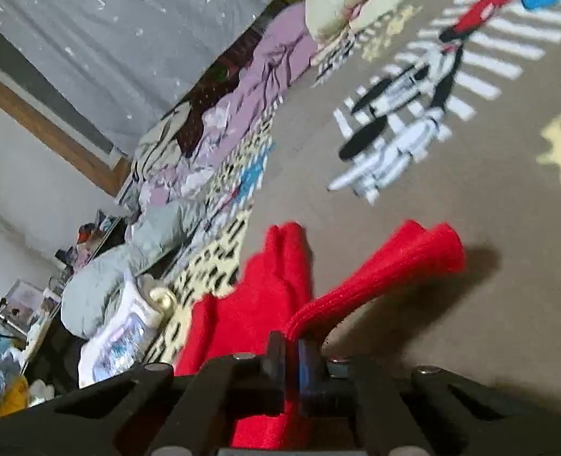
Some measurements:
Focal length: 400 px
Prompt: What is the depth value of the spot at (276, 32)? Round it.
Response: About 1.3 meters

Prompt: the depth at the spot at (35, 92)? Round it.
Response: About 1.8 meters

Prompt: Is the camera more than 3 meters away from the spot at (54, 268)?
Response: Nope

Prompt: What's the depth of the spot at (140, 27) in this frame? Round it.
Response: About 1.6 meters

